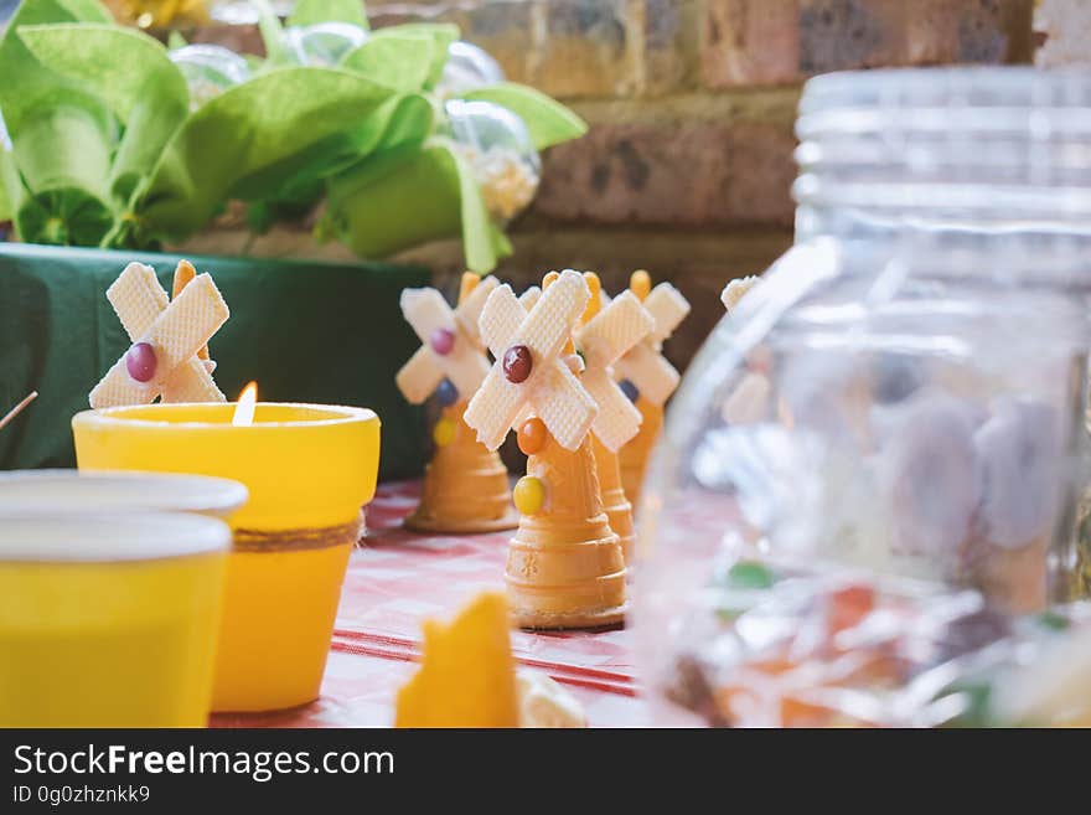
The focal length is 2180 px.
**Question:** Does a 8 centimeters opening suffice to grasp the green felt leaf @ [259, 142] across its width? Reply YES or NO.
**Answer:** YES

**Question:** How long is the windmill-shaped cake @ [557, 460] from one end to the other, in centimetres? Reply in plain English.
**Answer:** It's about 12.4 centimeters long.

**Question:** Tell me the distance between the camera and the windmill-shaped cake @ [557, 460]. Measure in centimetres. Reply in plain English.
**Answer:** About 80.9 centimeters from the camera.

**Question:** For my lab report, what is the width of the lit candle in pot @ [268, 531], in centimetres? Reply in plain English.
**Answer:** The lit candle in pot @ [268, 531]: about 8.9 centimeters.

